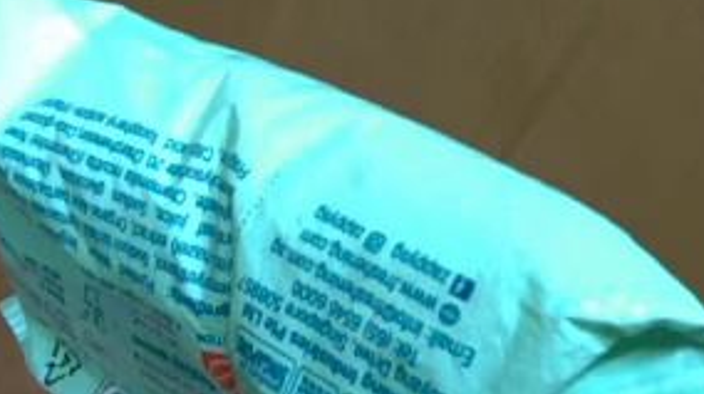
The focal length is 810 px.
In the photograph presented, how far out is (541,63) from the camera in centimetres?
38.4

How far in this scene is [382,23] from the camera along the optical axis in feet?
1.325

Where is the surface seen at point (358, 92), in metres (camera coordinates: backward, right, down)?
(-0.440, 0.004, -0.057)

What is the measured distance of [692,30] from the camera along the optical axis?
13.56 inches

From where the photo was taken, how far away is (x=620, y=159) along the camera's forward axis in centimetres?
40.5

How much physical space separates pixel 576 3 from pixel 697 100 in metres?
0.073

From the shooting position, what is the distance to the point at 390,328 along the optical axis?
7.4 cm

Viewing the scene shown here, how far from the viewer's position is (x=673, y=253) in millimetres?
433

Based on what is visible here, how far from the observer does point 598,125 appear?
39.6cm

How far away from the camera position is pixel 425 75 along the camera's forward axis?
416 millimetres

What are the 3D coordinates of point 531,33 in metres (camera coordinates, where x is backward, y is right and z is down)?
(-0.376, 0.085, -0.078)

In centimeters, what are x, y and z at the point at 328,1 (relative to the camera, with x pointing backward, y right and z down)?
(-40.9, -1.2, -10.0)

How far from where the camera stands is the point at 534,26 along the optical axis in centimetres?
37.2
